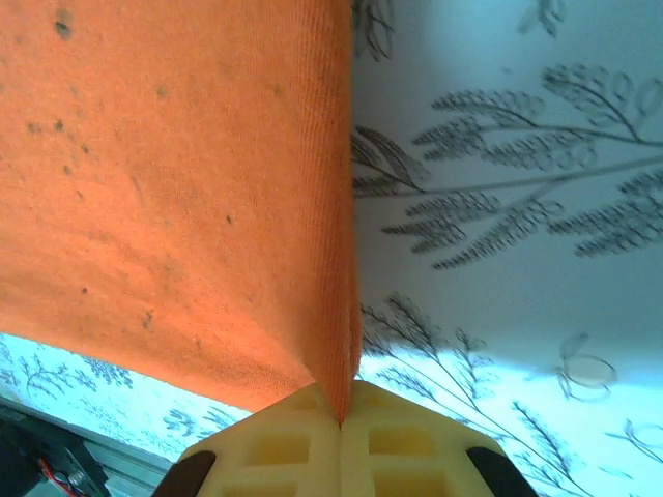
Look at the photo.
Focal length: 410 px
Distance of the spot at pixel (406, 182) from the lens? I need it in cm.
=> 8 cm
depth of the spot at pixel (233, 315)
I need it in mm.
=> 121 mm
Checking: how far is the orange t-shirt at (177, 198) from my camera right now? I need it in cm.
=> 11 cm
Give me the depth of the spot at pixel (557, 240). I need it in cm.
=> 8 cm
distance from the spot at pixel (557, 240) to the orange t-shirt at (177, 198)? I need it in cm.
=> 9 cm
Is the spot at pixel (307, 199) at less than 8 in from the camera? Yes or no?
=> yes
